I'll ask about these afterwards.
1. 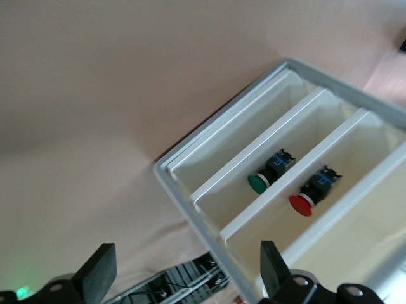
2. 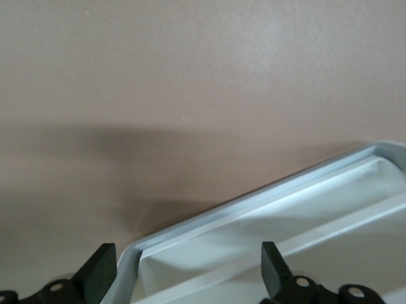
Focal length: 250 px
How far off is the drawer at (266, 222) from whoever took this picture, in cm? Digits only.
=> 22.8
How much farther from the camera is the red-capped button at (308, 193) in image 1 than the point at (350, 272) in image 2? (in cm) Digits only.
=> 19.8
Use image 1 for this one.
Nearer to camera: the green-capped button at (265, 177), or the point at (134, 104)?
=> point at (134, 104)
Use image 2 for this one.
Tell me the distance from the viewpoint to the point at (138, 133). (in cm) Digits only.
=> 23.3
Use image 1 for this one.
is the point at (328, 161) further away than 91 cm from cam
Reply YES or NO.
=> NO
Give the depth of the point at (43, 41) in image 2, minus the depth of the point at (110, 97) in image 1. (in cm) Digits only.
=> -7.2
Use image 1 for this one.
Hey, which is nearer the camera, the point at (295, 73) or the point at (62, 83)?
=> point at (62, 83)
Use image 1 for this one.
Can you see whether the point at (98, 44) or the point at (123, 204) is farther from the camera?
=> point at (123, 204)
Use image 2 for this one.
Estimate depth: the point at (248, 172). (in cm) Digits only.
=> 24.8
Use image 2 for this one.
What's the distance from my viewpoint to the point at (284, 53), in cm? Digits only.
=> 21.7
